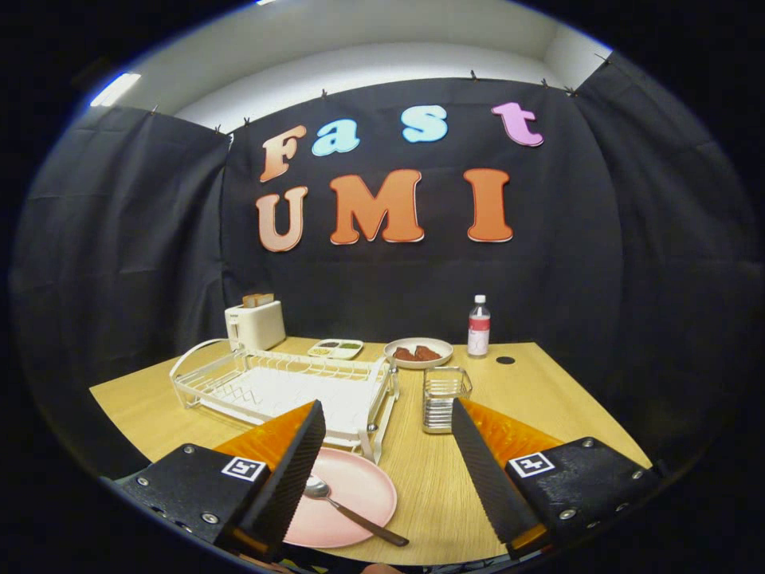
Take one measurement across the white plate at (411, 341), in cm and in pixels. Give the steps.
Physical size ≈ 18.8 cm
Opposite edges: (384, 353), (452, 353)
Size in pixels = 452 − 384 = 68 px
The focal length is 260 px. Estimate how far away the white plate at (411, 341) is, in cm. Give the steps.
Distance = focal length × physical size / size in pixels = 260 × 18.8 / 68 = 71.9 cm
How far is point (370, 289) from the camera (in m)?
0.893
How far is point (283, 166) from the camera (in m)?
0.905
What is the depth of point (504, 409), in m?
0.395
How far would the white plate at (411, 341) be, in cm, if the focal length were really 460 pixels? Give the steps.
Distance = focal length × physical size / size in pixels = 460 × 18.8 / 68 = 127.2 cm
